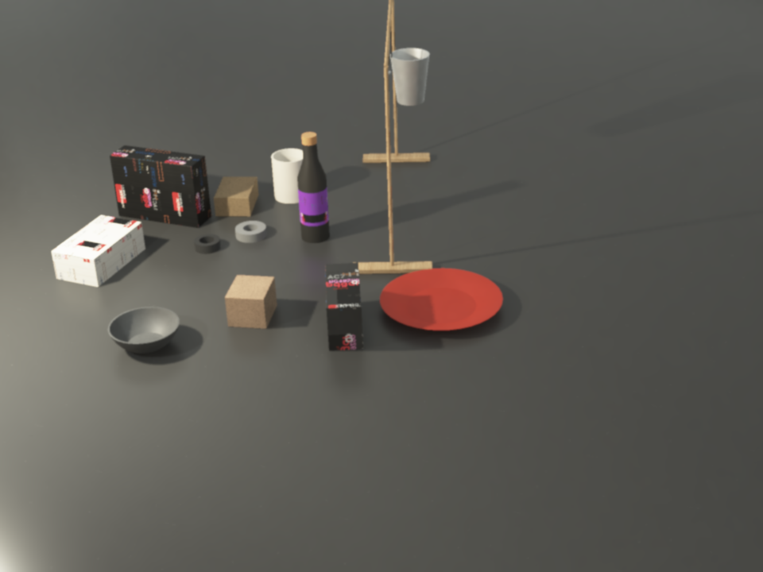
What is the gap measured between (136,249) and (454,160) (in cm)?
80.9

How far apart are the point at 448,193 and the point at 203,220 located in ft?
1.802

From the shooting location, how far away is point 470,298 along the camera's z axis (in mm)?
2261

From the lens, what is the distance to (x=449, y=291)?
2.287 meters

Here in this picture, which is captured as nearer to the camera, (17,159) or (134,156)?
(134,156)

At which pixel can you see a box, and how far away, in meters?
(236, 196), 2.591 meters

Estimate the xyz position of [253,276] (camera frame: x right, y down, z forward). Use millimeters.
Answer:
(-240, -17, 2239)

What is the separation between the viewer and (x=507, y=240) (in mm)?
2472

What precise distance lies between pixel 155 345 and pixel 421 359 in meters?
0.471

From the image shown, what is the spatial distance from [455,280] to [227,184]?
0.629m

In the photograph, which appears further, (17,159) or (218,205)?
(17,159)

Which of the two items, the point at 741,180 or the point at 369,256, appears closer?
the point at 369,256

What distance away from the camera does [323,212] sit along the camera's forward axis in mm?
2462

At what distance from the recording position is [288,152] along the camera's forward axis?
8.779 feet

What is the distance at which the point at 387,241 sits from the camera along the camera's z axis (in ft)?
8.144

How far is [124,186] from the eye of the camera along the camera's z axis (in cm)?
258.3

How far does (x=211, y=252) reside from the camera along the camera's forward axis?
8.072 ft

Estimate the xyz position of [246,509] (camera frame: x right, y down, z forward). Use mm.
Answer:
(-199, 330, 1754)
